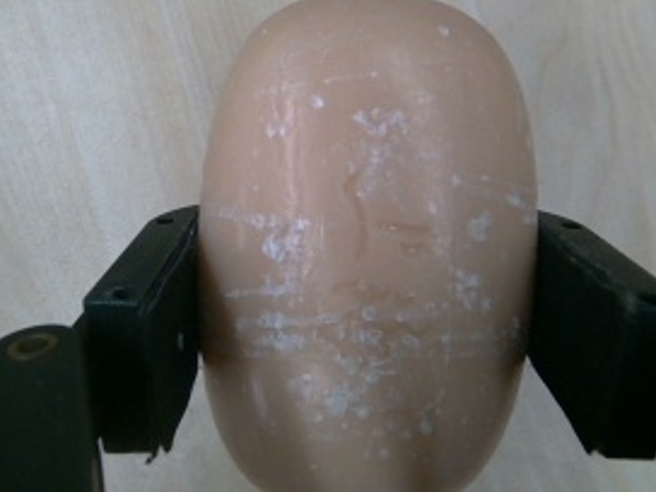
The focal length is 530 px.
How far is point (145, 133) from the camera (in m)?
0.148
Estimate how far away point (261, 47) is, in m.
0.080
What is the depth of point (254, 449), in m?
0.079
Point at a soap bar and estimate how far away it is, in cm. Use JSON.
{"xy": [367, 215], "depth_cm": 7.2}
